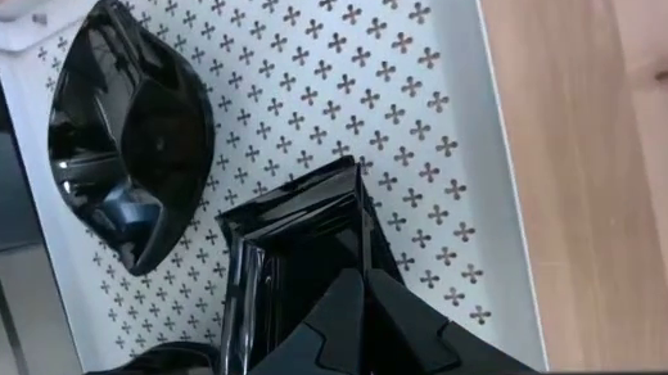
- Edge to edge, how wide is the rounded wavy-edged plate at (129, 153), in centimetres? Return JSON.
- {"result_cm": 8}
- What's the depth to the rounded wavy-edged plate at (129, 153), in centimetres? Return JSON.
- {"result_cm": 16}
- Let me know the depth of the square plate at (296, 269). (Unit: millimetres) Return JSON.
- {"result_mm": 142}
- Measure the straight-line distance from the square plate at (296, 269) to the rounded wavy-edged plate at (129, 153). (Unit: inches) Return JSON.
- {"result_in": 3}
